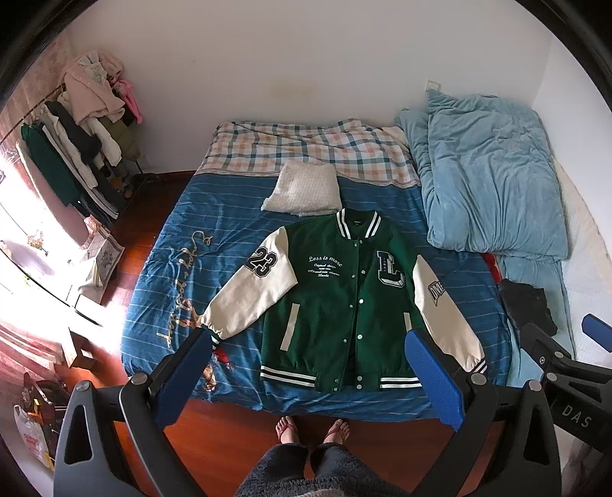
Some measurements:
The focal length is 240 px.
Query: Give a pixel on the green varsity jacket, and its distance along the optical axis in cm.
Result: (337,302), 66.9 cm
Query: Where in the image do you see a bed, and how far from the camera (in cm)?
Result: (161,306), 65.3 cm
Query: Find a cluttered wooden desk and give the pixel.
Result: not in frame
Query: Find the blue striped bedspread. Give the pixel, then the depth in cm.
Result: (237,237), 81.4 cm
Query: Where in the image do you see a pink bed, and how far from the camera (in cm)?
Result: not in frame
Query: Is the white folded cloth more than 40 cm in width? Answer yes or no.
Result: no
